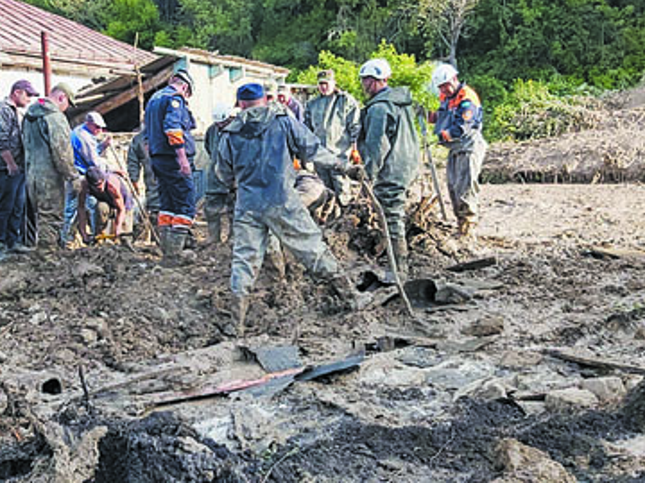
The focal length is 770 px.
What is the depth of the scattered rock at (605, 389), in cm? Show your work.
Endpoints: (581, 387), (624, 383)
True size ≈ 23.8 cm
Size in the image = √((624 − 581)² + (387 − 383)²) = 43 px
Distance from the camera = focal length × true size ÷ size in the image = 770 × 23.8 ÷ 43 = 426.2 cm
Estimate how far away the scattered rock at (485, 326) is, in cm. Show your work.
Endpoints: (461, 330), (504, 323)
True size ≈ 31.7 cm
Size in the image = √((504 − 461)² + (330 − 323)²) = 44 px
Distance from the camera = focal length × true size ÷ size in the image = 770 × 31.7 ÷ 44 = 554.8 cm
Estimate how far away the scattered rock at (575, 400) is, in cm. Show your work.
Endpoints: (544, 401), (596, 396)
True size ≈ 27.8 cm
Size in the image = √((596 − 544)² + (401 − 396)²) = 52 px
Distance from the camera = focal length × true size ÷ size in the image = 770 × 27.8 ÷ 52 = 411.7 cm
